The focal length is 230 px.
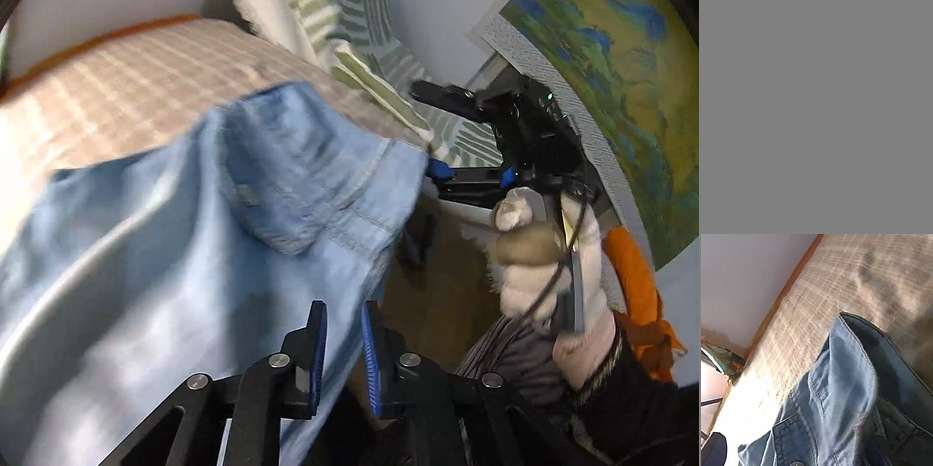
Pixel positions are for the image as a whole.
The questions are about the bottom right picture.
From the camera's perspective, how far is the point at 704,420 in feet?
2.472

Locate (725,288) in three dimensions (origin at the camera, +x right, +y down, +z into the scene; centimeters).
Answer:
(-25.8, -18.2, 61.0)

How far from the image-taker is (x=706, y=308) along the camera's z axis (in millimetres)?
615

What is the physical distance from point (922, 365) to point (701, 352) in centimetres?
58.6

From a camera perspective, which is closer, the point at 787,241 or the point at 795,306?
the point at 795,306

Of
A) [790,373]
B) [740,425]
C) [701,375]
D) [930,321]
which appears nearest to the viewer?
[930,321]

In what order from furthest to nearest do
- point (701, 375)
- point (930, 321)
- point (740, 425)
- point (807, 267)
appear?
1. point (701, 375)
2. point (807, 267)
3. point (740, 425)
4. point (930, 321)

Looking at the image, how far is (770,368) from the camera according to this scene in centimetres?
44.9

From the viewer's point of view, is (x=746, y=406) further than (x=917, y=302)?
Yes

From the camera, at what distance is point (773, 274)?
2.095 ft

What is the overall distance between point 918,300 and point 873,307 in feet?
0.212

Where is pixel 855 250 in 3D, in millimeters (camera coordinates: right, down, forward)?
(70, -175, 376)

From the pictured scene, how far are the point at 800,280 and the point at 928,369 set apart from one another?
43.2 centimetres

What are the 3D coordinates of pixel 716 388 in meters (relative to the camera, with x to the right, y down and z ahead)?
(-0.338, 0.127, 0.722)

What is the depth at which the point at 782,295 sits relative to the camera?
620 millimetres

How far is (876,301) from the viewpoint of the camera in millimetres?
265

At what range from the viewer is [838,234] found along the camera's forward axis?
1.550 feet

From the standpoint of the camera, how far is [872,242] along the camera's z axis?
0.340 m

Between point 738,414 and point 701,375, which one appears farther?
point 701,375

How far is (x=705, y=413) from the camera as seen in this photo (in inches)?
29.23

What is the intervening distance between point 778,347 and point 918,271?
12.40 inches

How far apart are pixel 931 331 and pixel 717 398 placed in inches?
28.75

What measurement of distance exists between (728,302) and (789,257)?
221 mm
